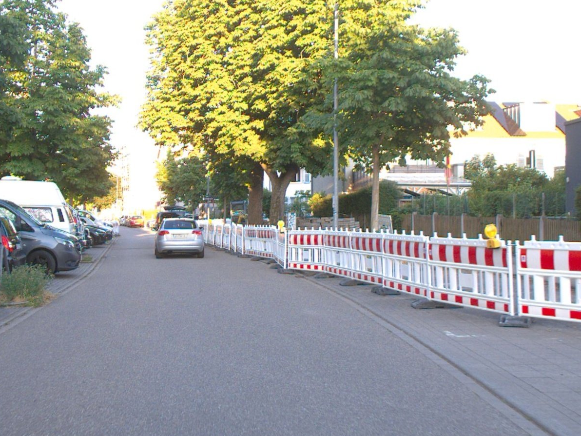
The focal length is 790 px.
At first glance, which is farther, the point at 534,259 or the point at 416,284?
the point at 416,284

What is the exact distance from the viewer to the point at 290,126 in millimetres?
32122

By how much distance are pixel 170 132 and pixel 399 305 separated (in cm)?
2458

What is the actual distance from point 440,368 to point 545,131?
161 feet

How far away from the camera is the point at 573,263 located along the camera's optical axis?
33.9ft

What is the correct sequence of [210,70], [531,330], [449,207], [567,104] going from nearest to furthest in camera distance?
[531,330] < [449,207] < [210,70] < [567,104]

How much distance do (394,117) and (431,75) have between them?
10.7 ft

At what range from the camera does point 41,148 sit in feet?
84.9

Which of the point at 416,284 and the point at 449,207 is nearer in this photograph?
the point at 416,284

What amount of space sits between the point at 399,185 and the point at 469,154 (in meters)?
11.1

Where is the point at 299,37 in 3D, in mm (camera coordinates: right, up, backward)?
(344, 6993, -31944)

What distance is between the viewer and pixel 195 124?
40.1m

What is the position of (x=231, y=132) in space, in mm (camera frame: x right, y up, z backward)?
(-2620, 3611, -34993)

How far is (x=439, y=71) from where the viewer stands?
20.3 metres

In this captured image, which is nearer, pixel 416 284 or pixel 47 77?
pixel 416 284

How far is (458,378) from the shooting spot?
7375 mm

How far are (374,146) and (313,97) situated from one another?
11.0m

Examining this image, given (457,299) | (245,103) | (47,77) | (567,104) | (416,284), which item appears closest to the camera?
(457,299)

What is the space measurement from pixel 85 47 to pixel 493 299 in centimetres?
1896

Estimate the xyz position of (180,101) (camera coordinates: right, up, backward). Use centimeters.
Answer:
(-516, 522, -3668)

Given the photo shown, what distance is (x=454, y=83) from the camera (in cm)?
1873

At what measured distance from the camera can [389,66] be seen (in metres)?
19.8

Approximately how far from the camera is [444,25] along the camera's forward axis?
2061 centimetres
